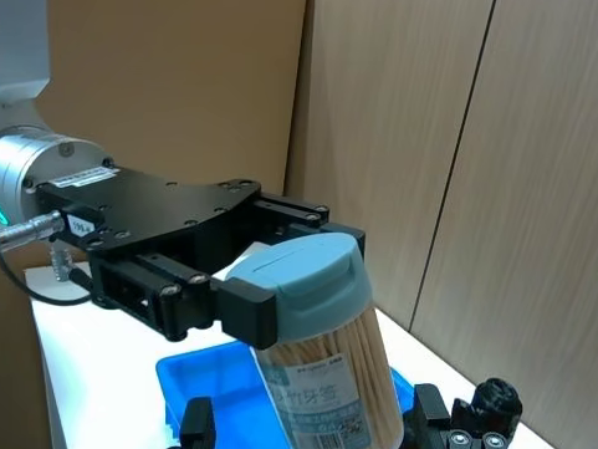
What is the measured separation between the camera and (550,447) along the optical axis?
0.57 m

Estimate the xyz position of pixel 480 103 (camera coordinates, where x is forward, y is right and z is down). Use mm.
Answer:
(619, 228, -151)

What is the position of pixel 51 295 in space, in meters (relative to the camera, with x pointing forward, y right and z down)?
(0.736, -0.375, 0.108)

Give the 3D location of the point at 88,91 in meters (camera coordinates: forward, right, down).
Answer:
(0.757, -0.320, -0.202)

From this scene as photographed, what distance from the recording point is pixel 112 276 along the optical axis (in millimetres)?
167

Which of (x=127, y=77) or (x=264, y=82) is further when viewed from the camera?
(x=264, y=82)

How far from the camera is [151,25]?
0.77 m

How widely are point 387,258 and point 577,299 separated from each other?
0.30 m

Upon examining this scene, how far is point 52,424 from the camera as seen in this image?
0.88m

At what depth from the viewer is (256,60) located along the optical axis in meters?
0.88

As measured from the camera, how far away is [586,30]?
0.51m

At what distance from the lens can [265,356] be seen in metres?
0.17

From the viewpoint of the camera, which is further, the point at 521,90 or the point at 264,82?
the point at 264,82

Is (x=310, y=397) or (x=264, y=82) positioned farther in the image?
(x=264, y=82)

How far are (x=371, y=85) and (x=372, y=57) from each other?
0.04m

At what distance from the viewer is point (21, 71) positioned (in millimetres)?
236

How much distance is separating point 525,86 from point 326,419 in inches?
20.67

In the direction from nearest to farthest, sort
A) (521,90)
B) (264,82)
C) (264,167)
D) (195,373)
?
(195,373) < (521,90) < (264,82) < (264,167)

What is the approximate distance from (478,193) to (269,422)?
1.264 feet

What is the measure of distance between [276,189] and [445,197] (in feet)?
1.35

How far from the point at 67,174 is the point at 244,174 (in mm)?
713

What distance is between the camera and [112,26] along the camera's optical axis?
742 mm

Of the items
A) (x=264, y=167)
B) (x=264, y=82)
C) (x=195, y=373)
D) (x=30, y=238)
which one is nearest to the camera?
(x=30, y=238)
